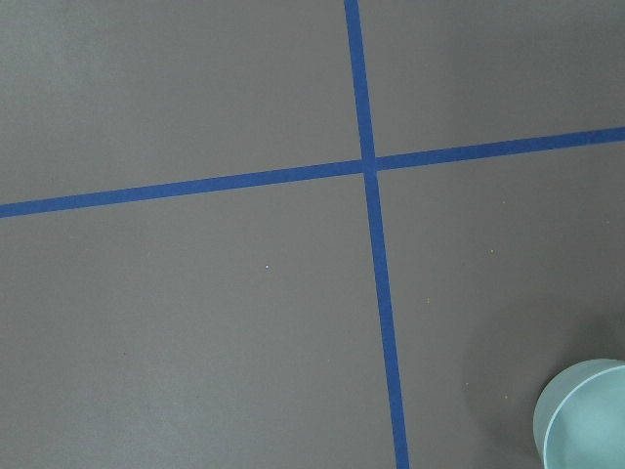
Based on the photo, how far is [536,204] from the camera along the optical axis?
0.34m

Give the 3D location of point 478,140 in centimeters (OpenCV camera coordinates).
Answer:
(12.3, -7.1, 33.6)

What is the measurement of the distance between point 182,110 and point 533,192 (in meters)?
0.27

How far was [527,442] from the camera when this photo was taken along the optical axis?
0.35 metres

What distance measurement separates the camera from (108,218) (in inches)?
13.86

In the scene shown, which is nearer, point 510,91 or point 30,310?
point 510,91

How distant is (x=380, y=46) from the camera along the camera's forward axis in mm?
334

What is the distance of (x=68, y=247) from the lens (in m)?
0.35

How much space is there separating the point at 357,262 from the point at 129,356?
196 mm

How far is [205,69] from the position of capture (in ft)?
1.12

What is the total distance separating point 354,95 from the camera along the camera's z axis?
33.8 centimetres

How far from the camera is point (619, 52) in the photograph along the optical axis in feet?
1.07

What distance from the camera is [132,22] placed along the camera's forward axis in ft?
1.11

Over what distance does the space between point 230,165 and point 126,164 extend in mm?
81

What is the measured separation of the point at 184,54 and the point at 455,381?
1.063 feet

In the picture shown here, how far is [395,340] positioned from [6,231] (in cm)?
31.7

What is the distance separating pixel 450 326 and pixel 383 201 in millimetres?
109

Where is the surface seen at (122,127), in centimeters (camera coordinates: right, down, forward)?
(-14.5, -8.3, 34.6)

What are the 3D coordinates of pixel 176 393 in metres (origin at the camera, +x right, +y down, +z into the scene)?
(-0.109, 0.125, 0.361)

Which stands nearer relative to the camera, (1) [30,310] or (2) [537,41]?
(2) [537,41]
